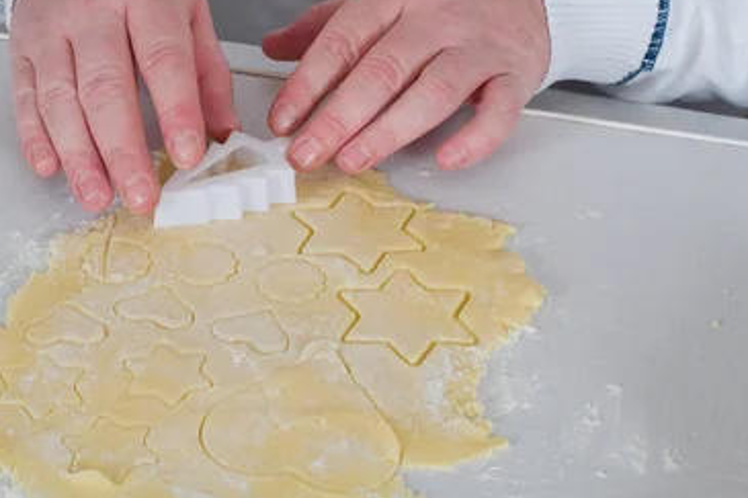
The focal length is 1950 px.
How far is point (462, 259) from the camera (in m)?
1.158
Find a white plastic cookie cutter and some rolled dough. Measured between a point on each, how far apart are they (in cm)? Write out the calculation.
White plastic cookie cutter: at (228, 183), depth ≈ 118.2 cm
Rolled dough: at (238, 374), depth ≈ 108.0 cm
Difference across the image ≈ 11.0 cm
Depth difference = 118.2 − 108.0 = 10.2 cm
Distance = √(difference across the image² + depth difference²) = √(11.0² + 10.2²) = 15.0 cm
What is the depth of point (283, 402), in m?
1.064
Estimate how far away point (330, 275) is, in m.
1.148
